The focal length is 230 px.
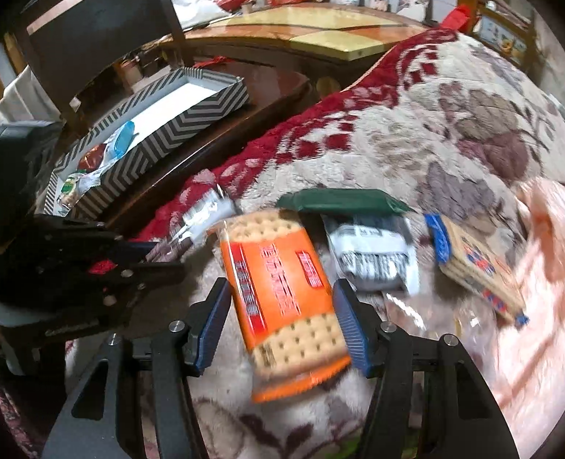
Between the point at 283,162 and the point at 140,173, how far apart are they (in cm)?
16.3

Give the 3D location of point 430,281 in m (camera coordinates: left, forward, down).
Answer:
(-0.114, 0.143, 0.040)

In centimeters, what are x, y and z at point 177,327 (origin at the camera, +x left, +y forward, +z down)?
(4.0, 7.4, 3.8)

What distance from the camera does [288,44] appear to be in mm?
400

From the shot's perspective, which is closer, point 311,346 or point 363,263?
point 311,346

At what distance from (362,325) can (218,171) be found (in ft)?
0.688

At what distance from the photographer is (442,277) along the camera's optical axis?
0.464ft

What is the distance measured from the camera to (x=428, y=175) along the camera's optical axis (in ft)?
0.615

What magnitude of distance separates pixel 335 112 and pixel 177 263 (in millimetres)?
248

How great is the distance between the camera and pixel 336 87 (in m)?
0.434

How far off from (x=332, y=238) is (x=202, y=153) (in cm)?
17.1

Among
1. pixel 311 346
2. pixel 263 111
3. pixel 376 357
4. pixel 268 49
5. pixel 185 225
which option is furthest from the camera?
pixel 268 49

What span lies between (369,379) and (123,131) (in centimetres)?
40.1

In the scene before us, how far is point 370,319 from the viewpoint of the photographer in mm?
82

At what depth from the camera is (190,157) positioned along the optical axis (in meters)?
0.224

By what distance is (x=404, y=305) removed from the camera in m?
0.122

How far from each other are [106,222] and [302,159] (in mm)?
226

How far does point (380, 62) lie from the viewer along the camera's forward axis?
11.14 inches

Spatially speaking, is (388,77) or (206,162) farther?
(388,77)

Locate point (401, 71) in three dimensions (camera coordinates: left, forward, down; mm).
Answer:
(-191, 256, -253)

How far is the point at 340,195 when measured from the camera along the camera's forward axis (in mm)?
156

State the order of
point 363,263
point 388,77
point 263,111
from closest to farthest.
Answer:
point 363,263
point 263,111
point 388,77

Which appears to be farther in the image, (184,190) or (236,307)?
(184,190)
